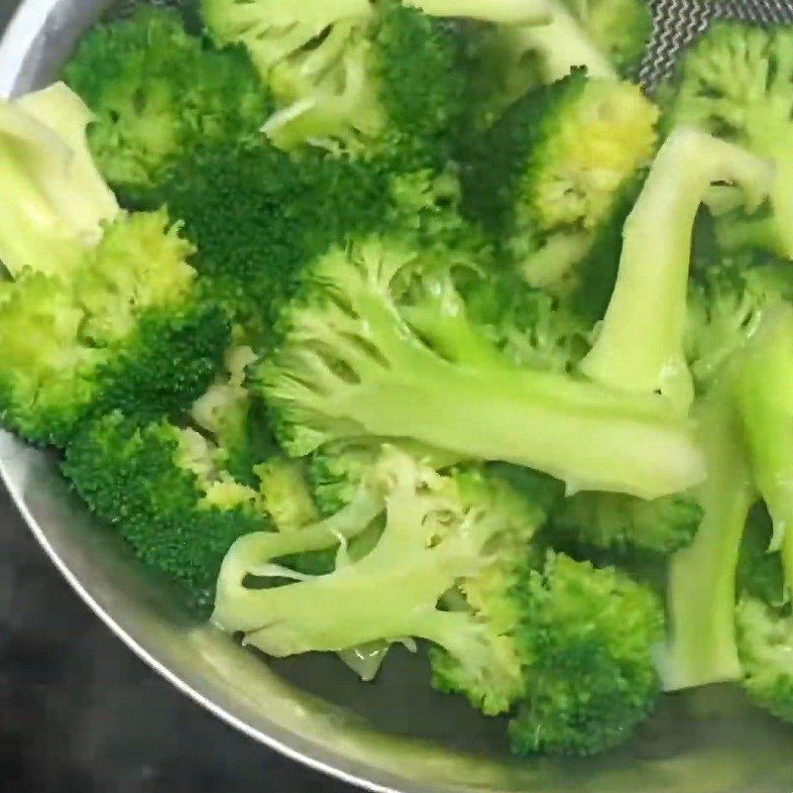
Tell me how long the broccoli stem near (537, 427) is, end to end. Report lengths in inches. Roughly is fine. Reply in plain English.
Maybe 3 in.
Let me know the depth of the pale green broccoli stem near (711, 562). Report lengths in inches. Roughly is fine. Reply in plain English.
The depth is 14 in.
